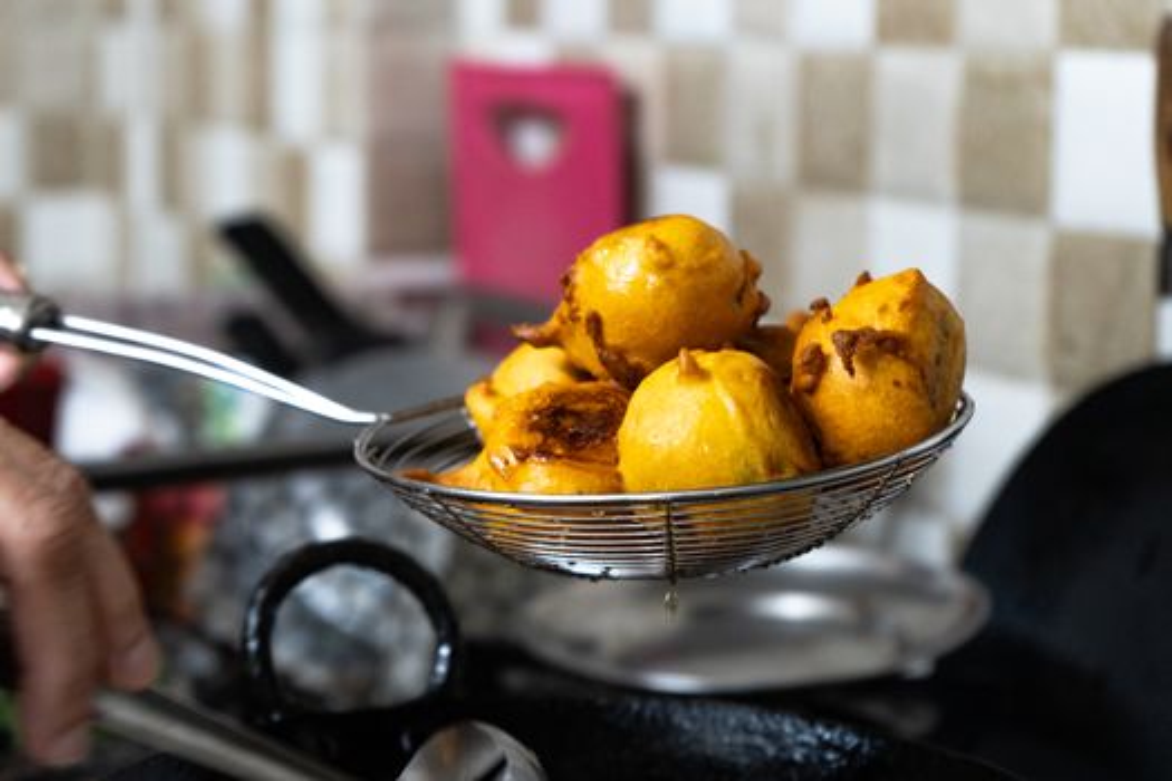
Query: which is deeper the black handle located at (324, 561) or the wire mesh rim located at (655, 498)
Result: black handle
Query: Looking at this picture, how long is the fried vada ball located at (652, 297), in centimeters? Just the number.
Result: 6.8
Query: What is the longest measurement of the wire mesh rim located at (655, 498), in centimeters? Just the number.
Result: 15.8
